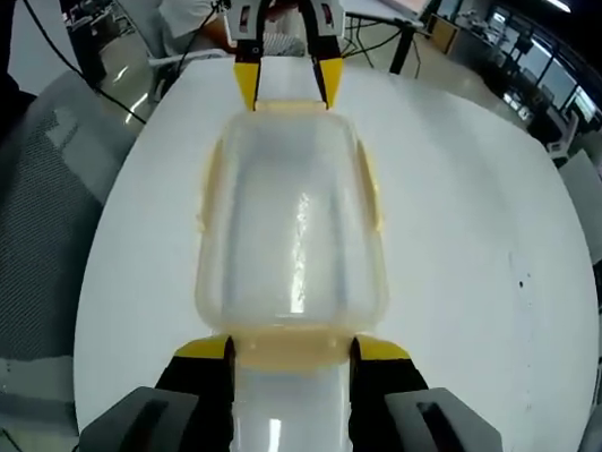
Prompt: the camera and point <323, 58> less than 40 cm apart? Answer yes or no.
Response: yes

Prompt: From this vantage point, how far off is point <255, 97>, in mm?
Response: Maybe 186 mm.

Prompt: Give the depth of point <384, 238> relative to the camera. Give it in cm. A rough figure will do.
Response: I'd say 25 cm.

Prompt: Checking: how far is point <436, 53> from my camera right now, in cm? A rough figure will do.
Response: I'd say 292 cm.

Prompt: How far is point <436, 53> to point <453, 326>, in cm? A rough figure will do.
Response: Looks like 474 cm.

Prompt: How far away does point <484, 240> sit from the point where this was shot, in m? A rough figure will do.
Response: About 0.26 m from the camera.

